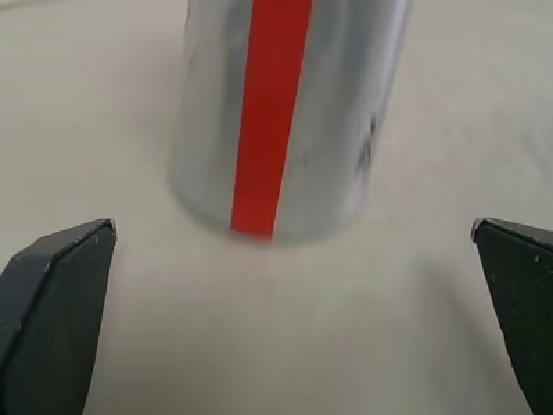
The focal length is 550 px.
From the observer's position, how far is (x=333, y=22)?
0.302 feet

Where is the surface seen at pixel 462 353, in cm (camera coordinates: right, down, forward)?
(3.6, 2.8, 10.7)

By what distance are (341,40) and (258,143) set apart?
0.03m

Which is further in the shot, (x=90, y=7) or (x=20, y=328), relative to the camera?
(x=90, y=7)

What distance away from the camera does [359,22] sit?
9.4cm

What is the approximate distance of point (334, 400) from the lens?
9.8 cm

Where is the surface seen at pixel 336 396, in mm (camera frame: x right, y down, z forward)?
(11, 34, 98)

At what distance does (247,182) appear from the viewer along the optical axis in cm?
11.4

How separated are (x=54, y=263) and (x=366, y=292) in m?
0.07

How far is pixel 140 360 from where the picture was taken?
0.10 metres

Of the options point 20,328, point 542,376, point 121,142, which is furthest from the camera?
point 121,142

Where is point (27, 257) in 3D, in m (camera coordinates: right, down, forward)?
(-0.035, 0.007, 0.075)

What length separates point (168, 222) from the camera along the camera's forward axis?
0.13 metres

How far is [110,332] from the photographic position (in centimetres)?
10.3

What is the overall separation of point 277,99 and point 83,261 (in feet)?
0.15

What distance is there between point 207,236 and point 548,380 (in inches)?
2.83

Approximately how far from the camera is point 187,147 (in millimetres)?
121

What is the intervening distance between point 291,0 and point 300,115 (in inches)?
0.85

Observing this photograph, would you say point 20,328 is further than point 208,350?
No

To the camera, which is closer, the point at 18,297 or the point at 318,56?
the point at 18,297

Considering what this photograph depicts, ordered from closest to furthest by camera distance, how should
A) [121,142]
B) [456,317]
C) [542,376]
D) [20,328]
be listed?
[20,328], [542,376], [456,317], [121,142]

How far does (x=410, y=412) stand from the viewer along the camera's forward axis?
0.318 ft
